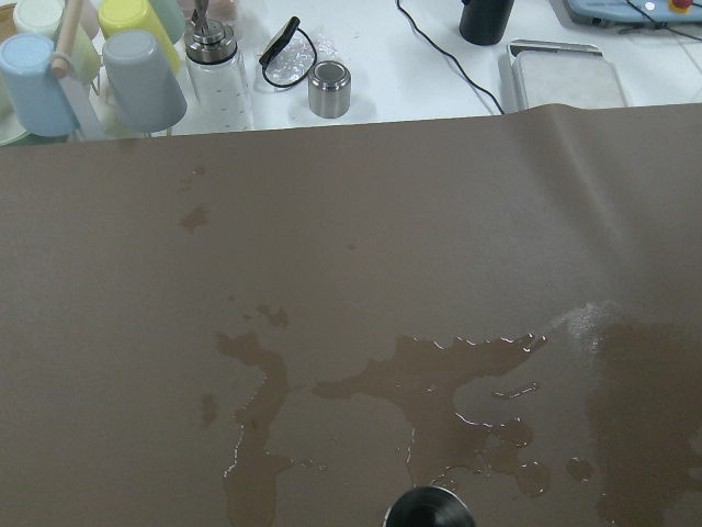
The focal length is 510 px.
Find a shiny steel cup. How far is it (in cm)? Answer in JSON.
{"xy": [330, 77], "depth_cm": 65.7}
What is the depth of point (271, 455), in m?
0.377
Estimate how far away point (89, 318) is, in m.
0.425
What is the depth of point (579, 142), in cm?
54.8
